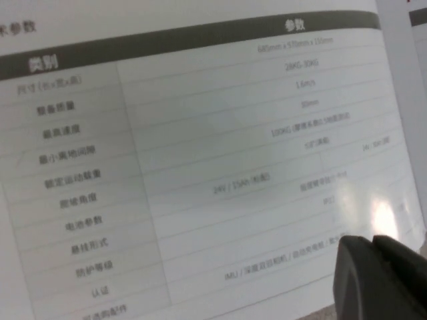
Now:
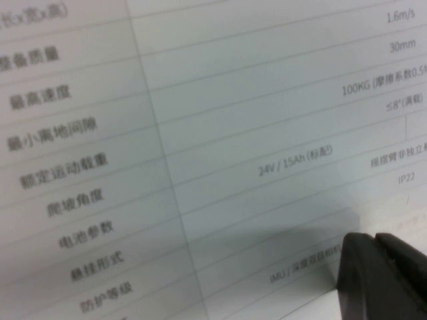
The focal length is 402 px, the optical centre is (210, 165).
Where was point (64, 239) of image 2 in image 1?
[69, 224]
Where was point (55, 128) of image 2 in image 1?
[68, 151]
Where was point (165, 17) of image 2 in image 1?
[140, 81]
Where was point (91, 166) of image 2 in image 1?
[90, 177]
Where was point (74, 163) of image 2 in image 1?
[79, 174]
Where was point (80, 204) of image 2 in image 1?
[81, 202]
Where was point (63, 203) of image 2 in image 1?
[70, 200]
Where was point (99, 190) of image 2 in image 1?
[94, 194]
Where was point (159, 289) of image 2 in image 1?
[135, 263]
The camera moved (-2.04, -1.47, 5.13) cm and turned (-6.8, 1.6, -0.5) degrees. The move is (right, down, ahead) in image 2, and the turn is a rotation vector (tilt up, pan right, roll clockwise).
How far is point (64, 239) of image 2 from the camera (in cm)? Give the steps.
In image 1: (69, 224)
Lens distortion: small
Without the rotation = (69, 224) rotated by (6.8, -1.6, 0.5) degrees = (57, 175)
Shift in y = 175 - 239 = -64 px
Pixels from centre = 175 - 165 = 10 px
Depth = (focal length * move down - pixels from centre * move ahead) / shift = (402 * (-1.47) - 10 * 5.13) / (-64) = (-590.94 - 51.3) / (-64) = -642.24 / (-64) = 10.0 cm
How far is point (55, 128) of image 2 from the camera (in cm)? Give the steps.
In image 1: (68, 151)
Lens distortion: small
Without the rotation = (68, 151) rotated by (6.8, -1.6, 0.5) degrees = (54, 101)
Shift in y = 101 - 128 = -27 px
Pixels from centre = 101 - 165 = -64 px
Depth = (focal length * move down - pixels from centre * move ahead) / shift = (402 * (-1.47) - (-64) * 5.13) / (-27) = (-590.94 - (-328.32)) / (-27) = -262.62 / (-27) = 9.7 cm
